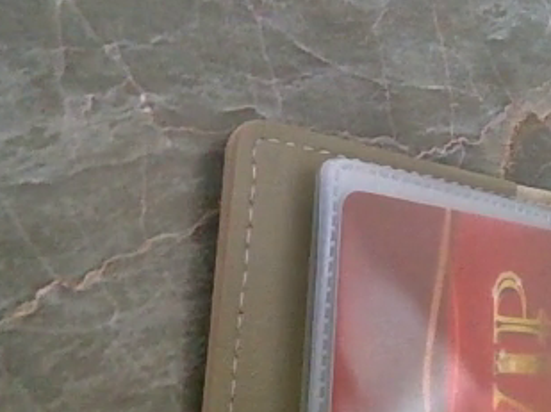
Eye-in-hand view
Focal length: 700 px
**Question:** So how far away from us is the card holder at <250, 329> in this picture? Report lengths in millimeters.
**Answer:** 100

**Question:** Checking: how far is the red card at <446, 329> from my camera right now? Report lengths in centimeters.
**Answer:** 10.1

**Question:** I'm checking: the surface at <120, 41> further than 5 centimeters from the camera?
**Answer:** Yes

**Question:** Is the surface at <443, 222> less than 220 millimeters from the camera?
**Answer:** Yes

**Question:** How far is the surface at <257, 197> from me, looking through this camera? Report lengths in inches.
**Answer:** 4.1

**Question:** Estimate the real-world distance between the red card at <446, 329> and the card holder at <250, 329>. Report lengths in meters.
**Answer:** 0.029

